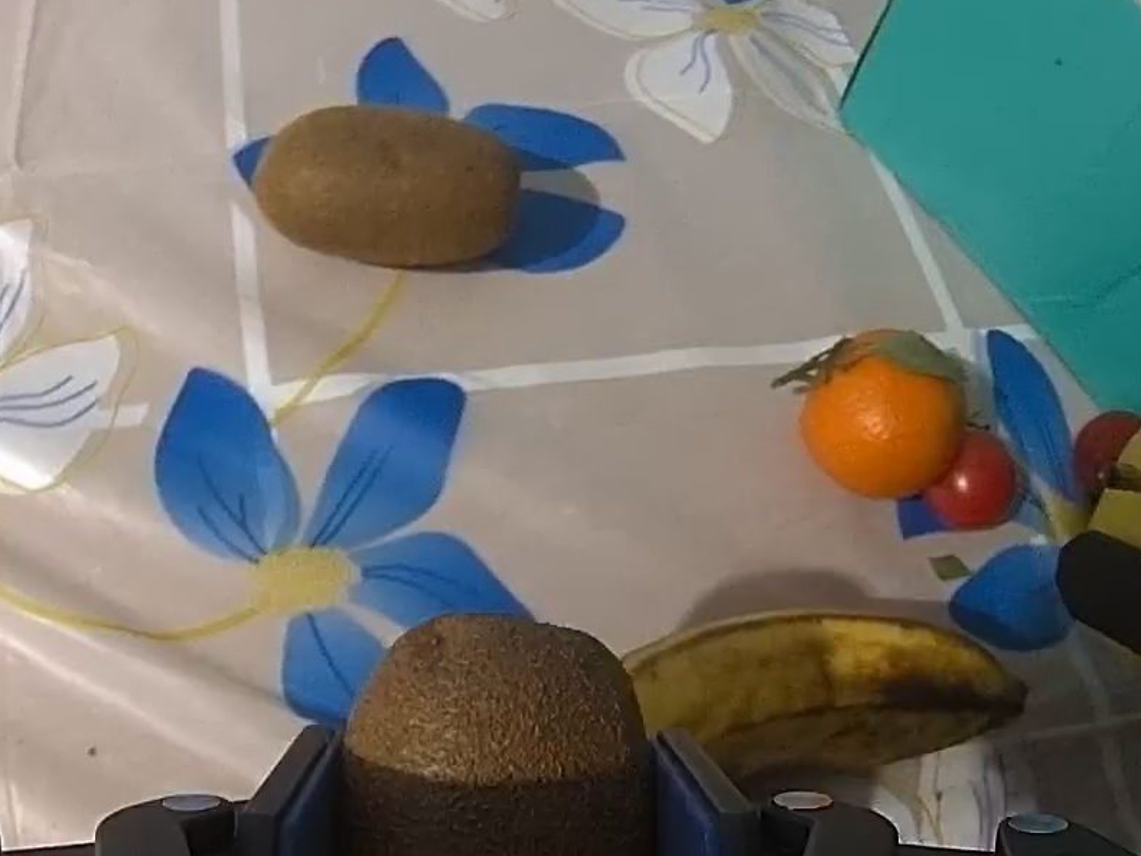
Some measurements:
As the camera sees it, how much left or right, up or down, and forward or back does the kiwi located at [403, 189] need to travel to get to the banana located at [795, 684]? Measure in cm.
8.4 centimetres right, then 11.3 centimetres down, then 4.0 centimetres back
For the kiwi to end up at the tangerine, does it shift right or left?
Right
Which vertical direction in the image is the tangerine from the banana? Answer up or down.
Up
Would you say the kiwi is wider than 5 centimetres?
No
